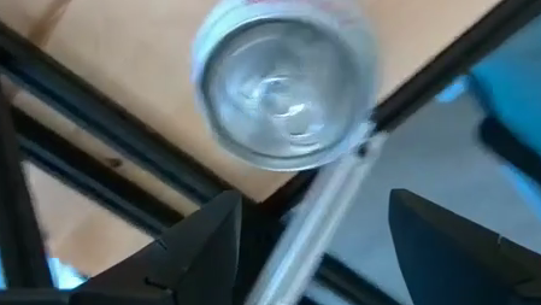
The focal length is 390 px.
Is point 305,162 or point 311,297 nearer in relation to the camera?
point 305,162

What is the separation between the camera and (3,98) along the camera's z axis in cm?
21.5

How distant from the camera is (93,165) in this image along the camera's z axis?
12.05 inches

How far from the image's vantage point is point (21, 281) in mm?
162

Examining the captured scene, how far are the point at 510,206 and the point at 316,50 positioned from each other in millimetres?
1298

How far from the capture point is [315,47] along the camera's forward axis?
0.376ft

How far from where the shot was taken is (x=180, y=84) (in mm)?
263

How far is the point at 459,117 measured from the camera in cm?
103.8

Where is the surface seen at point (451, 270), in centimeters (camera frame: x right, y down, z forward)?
(3.5, 2.3, 7.4)

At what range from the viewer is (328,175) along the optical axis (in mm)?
257

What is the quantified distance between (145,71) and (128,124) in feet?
0.134

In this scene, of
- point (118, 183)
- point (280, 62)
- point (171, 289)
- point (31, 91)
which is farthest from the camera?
point (118, 183)

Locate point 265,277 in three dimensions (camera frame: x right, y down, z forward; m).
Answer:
(-0.003, 0.076, 0.239)

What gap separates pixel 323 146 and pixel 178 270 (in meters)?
0.074

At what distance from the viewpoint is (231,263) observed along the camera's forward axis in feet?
0.306

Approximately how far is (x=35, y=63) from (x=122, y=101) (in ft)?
0.188

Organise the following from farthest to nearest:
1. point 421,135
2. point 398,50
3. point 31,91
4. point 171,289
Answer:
point 421,135, point 31,91, point 398,50, point 171,289

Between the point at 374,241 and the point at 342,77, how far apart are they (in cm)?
134.1

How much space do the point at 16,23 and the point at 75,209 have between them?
156 millimetres

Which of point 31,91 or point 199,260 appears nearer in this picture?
point 199,260

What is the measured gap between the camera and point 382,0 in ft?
0.694

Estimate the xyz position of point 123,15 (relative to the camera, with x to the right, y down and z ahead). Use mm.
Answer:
(-91, -85, 241)

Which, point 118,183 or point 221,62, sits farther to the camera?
point 118,183
